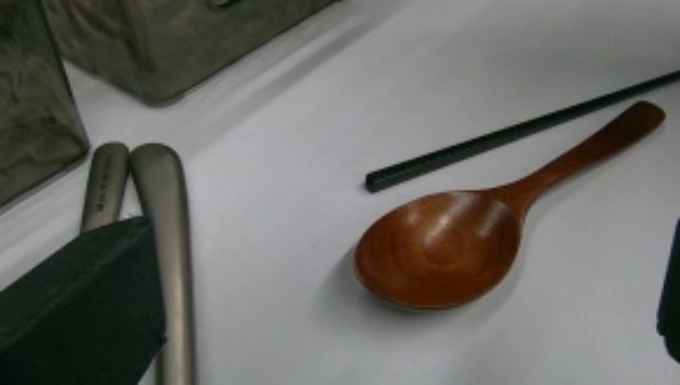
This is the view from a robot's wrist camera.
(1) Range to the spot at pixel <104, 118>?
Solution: About 21.8 cm from the camera.
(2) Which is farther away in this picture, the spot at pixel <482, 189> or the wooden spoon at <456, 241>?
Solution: The spot at pixel <482, 189>.
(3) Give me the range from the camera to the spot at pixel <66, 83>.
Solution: The camera is 18.1 cm from the spot at pixel <66, 83>.
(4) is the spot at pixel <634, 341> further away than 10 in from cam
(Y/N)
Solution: N.
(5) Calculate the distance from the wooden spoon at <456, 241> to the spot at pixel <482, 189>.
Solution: It comes to 4.2 cm.
